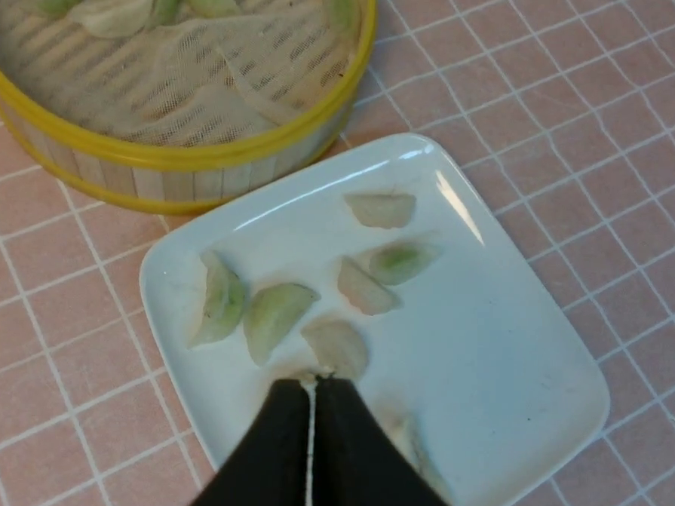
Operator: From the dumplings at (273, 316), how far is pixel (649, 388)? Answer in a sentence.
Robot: Going straight from the dumplings at (273, 316) to pixel (649, 388) covers 25.7 centimeters.
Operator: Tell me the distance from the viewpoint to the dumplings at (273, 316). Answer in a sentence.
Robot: The camera is separated from the dumplings at (273, 316) by 40.7 centimeters.
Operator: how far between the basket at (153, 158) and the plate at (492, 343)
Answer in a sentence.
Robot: As the crow flies, the basket at (153, 158) to the plate at (492, 343) is 24.1 centimeters.
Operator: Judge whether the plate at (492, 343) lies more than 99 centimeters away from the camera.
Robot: No
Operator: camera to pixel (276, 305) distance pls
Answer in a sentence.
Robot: Measured from the camera, pixel (276, 305) is 40.9 centimeters away.
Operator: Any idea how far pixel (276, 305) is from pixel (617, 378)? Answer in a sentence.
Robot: The distance from pixel (276, 305) to pixel (617, 378) is 23.4 centimeters.
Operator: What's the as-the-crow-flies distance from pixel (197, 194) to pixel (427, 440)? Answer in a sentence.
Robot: The direct distance between pixel (197, 194) and pixel (427, 440) works out to 20.4 centimeters.
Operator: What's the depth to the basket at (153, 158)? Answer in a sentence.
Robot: The basket at (153, 158) lies at roughly 37.8 centimeters from the camera.
